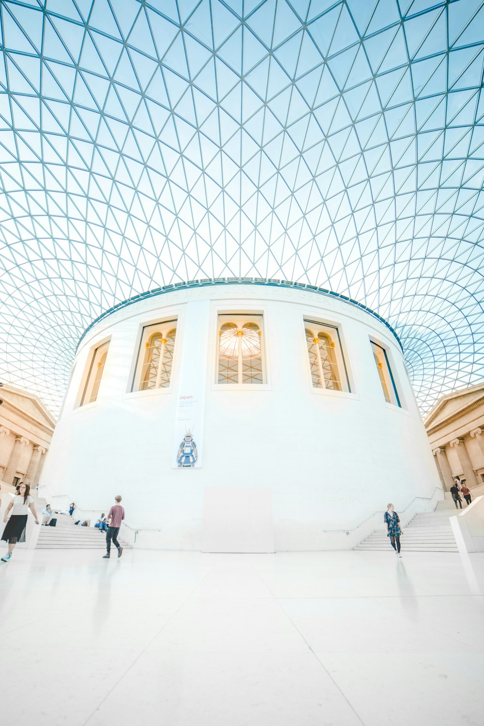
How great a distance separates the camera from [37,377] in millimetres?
43469

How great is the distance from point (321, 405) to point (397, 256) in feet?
54.2

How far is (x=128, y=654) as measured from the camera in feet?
8.22

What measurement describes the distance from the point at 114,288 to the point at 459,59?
2862 cm

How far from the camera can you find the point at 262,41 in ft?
53.2

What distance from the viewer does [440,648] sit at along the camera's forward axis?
2625mm

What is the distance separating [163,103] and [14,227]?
53.9ft

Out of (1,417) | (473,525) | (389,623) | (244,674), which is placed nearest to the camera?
(244,674)

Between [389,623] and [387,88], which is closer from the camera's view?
[389,623]

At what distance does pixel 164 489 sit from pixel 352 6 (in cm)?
2741

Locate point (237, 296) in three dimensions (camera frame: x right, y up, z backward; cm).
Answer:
(-33, 540, -2445)

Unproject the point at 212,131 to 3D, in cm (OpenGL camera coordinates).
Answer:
(-194, 1531, -1997)

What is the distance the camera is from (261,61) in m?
17.0

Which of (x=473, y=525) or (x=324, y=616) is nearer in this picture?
(x=324, y=616)

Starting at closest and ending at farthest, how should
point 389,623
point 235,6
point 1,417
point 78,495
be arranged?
1. point 389,623
2. point 235,6
3. point 78,495
4. point 1,417

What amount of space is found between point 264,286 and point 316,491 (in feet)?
52.2

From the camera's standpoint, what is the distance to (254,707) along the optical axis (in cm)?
177

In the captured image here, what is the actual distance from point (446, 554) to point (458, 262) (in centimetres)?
2684

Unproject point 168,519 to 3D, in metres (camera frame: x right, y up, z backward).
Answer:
(-4.22, -9.02, -17.36)

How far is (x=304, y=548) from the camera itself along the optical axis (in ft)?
54.2

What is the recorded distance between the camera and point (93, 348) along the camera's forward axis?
28266 millimetres

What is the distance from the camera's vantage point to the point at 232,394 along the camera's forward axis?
66.8 feet

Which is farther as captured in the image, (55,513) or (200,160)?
(200,160)
